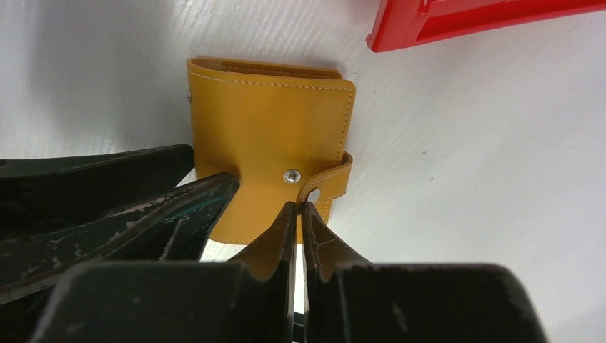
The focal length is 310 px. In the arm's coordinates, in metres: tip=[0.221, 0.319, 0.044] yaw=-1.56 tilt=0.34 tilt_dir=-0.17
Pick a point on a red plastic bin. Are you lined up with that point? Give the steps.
Red plastic bin: pixel (415, 21)
Spot straight below the gripper: (296, 183)
Gap right in the image ≈ 0.038 m
Gap up in the image ≈ 0.083 m
Image right, in the arm's axes = (cos(yaw), sin(yaw)) = (cos(-1.56), sin(-1.56)) = (0.011, -1.000)
Image up, in the arm's axes = (-sin(yaw), cos(yaw)) = (1.000, 0.011)
Move = gap right × image right + gap up × image up = 0.038 × (0.011, -1.000) + 0.083 × (1.000, 0.011) = (0.083, -0.037) m
New position = tip + move = (0.221, 0.319) + (0.083, -0.037) = (0.304, 0.282) m
Length of the move = √(0.083² + (-0.037)²) = 0.091 m
Lined up (within 0.02 m)? 0.091 ≥ 0.02, so no
